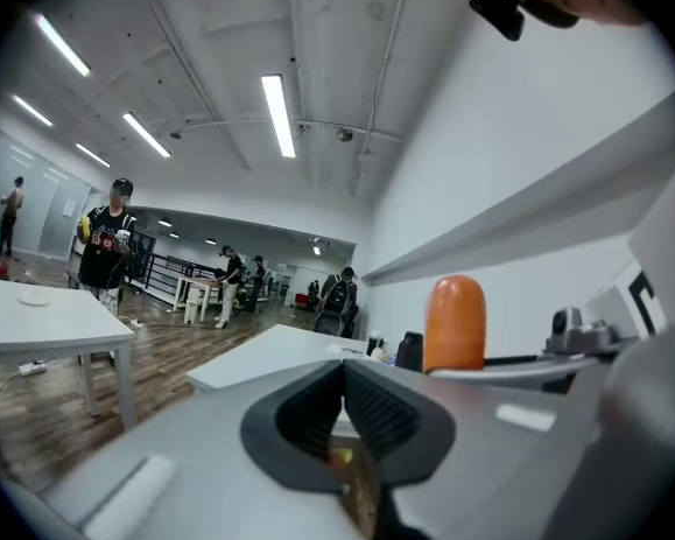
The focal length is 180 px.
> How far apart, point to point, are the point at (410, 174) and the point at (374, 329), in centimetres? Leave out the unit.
182.1
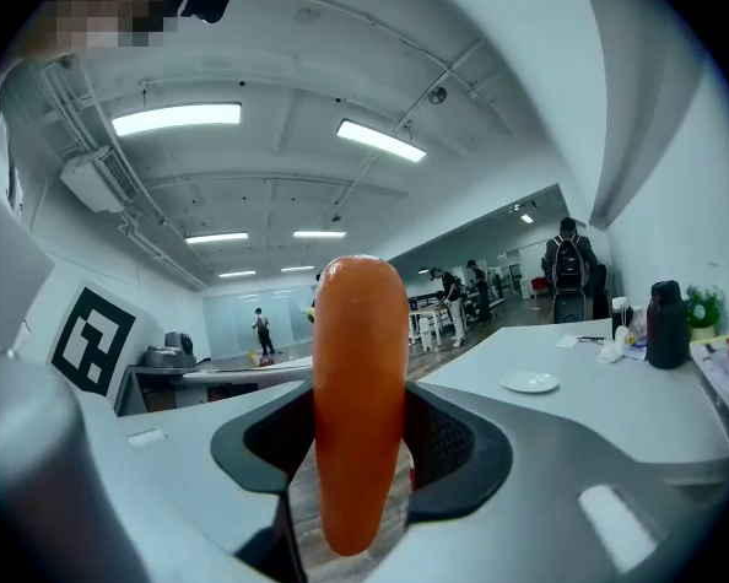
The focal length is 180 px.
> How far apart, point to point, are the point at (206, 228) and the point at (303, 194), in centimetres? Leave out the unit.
244.7
